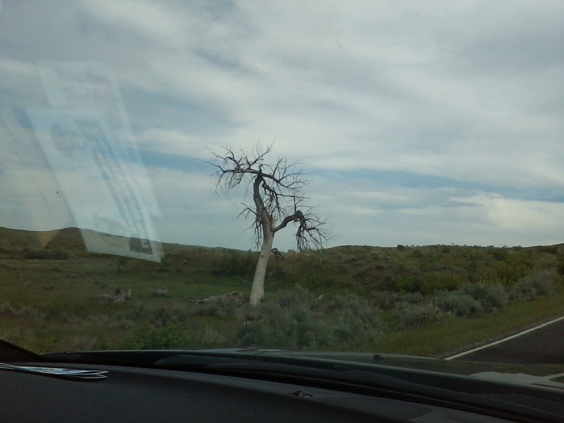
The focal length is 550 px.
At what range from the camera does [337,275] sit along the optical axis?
24188 millimetres

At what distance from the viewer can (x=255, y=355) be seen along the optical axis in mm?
4195

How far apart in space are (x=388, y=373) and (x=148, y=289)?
15658 mm

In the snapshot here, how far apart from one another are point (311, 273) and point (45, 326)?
11.9m

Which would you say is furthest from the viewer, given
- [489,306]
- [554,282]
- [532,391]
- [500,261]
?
[500,261]

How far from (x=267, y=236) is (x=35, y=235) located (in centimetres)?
724

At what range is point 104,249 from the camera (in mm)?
15859

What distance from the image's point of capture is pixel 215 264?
2320cm

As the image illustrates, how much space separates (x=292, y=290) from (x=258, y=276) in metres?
1.21

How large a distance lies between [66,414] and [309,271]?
1961cm

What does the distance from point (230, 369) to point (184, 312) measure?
449 inches

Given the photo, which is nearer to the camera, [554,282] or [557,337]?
[557,337]

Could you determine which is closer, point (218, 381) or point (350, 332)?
point (218, 381)

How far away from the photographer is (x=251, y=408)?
2.75m

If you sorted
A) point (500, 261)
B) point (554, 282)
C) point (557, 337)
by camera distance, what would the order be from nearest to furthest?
1. point (557, 337)
2. point (554, 282)
3. point (500, 261)

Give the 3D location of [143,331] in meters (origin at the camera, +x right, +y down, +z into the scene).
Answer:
(-2.47, 2.15, 9.91)

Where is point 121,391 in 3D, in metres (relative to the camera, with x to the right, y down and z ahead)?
(-0.91, 1.02, 3.15)

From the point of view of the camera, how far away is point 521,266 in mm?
28172

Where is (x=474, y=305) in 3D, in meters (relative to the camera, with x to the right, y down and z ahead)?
(5.60, 2.74, 16.12)

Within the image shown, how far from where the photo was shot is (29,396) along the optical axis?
2918 mm

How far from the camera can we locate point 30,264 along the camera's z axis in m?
18.4

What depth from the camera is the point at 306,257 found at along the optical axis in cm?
2078

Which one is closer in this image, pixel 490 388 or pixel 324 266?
pixel 490 388
